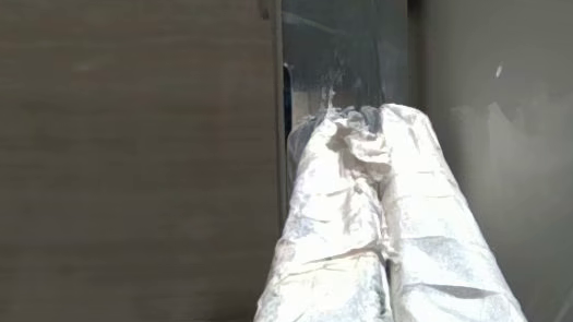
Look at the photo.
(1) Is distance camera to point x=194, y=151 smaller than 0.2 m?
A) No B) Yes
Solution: A
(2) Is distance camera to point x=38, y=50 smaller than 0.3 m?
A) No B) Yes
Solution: A
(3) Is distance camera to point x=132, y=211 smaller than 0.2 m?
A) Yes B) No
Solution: B
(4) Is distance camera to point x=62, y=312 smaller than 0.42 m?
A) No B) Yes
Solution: A
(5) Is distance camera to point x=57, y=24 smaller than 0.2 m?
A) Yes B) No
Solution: B
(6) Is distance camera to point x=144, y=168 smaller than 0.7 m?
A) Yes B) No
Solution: A
